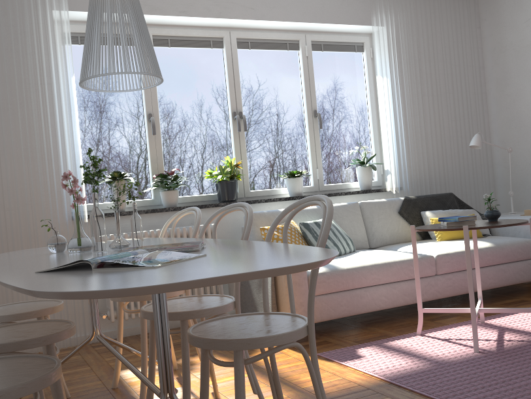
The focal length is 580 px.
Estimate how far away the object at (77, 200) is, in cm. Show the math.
Edge pixels: (70, 170), (78, 250)
Actual size ≈ 34.0 cm
Size in pixels = √((78 - 70)² + (250 - 170)²) = 80 px
Depth = focal length · actual size / size in pixels = 580 · 34.0 / 80 = 246.5 cm
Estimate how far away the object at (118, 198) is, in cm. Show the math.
Edge pixels: (117, 171), (114, 248)
Actual size ≈ 30.5 cm
Size in pixels = √((117 - 114)² + (248 - 171)²) = 77 px
Depth = focal length · actual size / size in pixels = 580 · 30.5 / 77 = 229.7 cm
